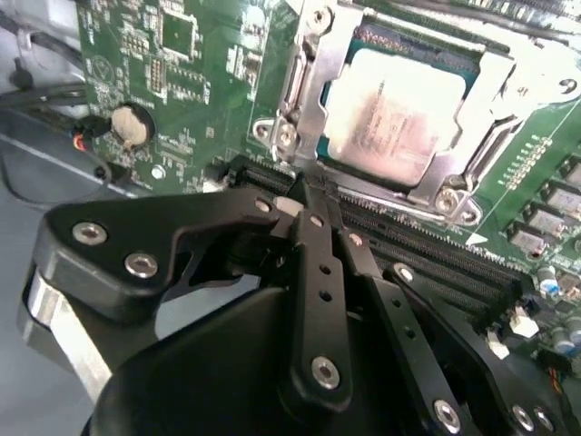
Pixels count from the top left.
Operator: How wide is the chip at [392, 104], for grasping purposes (m)?
Robot: Around 0.048 m, I'd say.
Operator: How much distance separates the camera from the chip at [392, 104] (m)?
Robot: Depth: 0.127 m.
